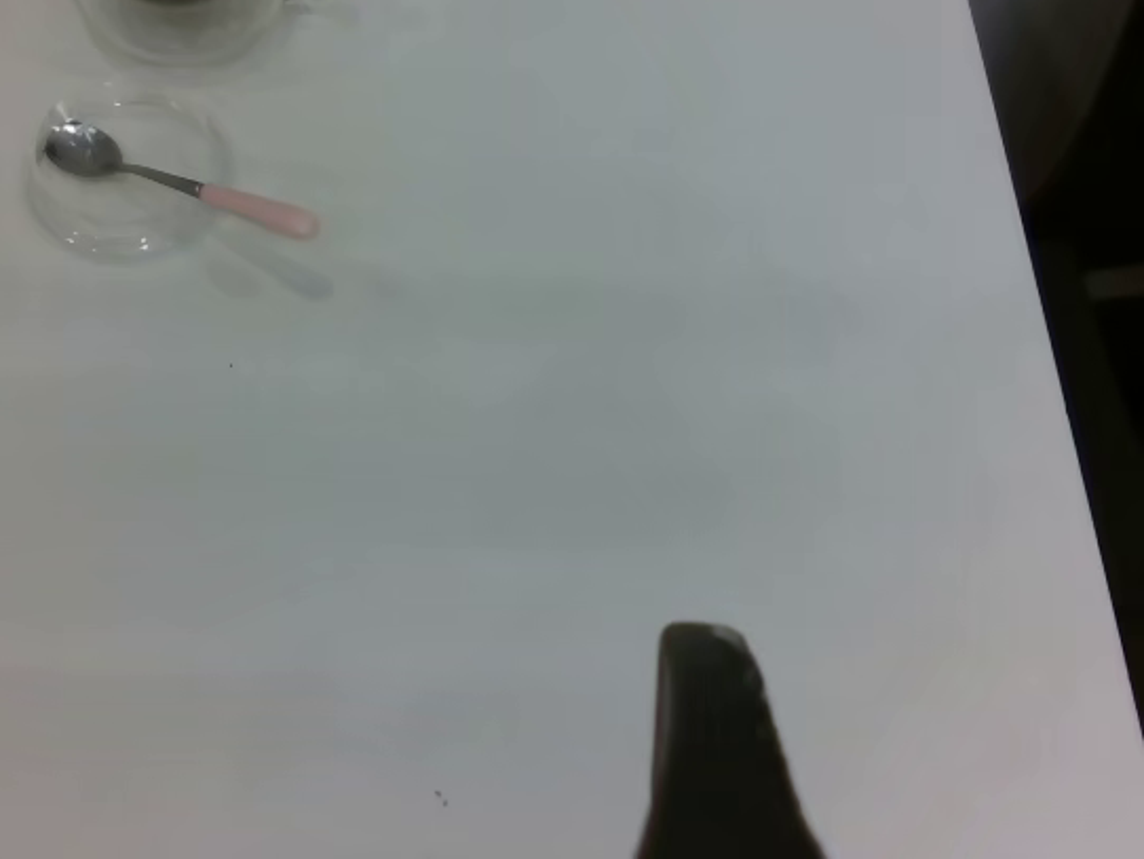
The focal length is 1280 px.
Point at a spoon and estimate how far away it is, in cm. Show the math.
Pixel: (81, 150)
Opposite edges: (50, 137), (305, 238)
Size in the image = sqrt((305 - 50)^2 + (238 - 137)^2) = 274 px
True size ≈ 12.1 cm
Distance = focal length * true size / size in the image = 1280 * 12.1 / 274 = 56.5 cm
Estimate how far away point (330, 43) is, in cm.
59.8
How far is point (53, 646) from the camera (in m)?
0.46
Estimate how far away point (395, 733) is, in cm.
45.1
